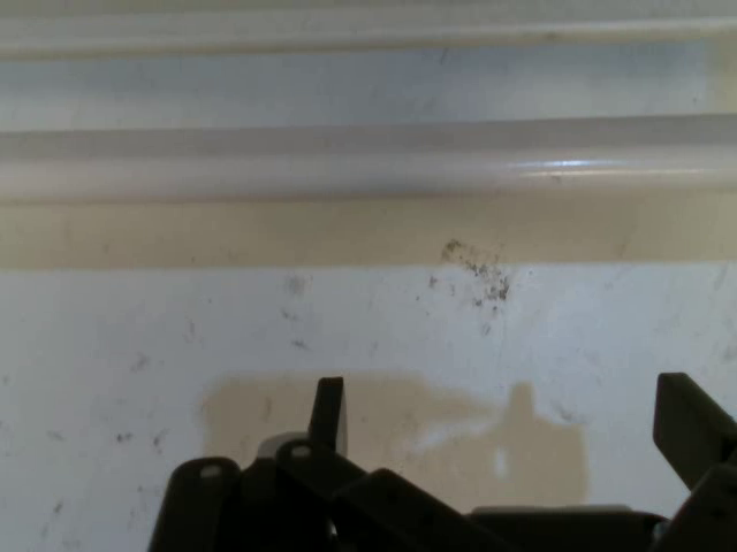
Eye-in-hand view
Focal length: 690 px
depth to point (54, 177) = 19.6 cm
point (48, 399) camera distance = 31.5 cm
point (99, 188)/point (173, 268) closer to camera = point (99, 188)
